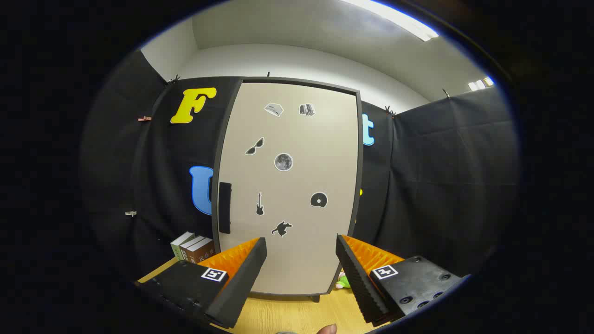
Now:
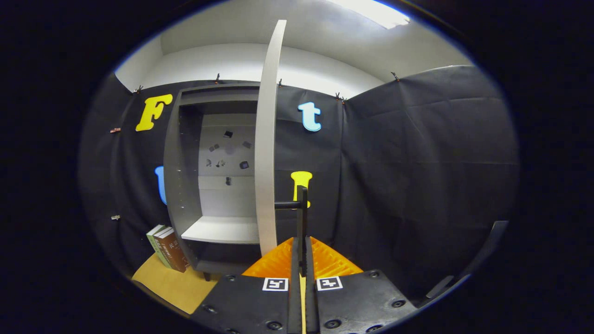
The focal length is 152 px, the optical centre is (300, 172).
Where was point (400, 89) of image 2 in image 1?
[452, 108]
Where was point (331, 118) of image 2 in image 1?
[382, 132]
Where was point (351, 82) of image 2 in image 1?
[396, 96]
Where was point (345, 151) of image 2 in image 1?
[395, 169]
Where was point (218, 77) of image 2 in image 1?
[268, 75]
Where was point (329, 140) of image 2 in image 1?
[380, 156]
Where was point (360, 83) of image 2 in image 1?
[404, 98]
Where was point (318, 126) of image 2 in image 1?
[372, 140]
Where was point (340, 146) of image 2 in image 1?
[390, 163]
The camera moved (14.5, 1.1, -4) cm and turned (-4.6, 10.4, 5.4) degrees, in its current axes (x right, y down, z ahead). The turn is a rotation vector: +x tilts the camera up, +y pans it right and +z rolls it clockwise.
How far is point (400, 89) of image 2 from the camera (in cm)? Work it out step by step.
Match in image 1: (452, 108)
Lens distortion: too large to triangulate
Depth ≈ 56.4 cm
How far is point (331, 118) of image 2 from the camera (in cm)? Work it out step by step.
Match in image 1: (382, 132)
Lens distortion: too large to triangulate
Depth ≈ 98.1 cm
